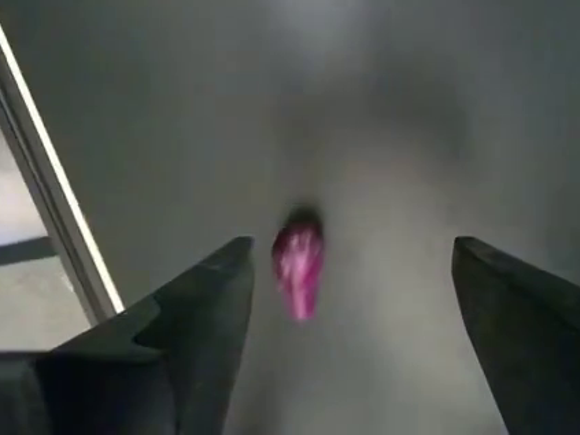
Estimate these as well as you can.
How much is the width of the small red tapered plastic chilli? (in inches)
1
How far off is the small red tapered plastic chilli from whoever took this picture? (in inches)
8
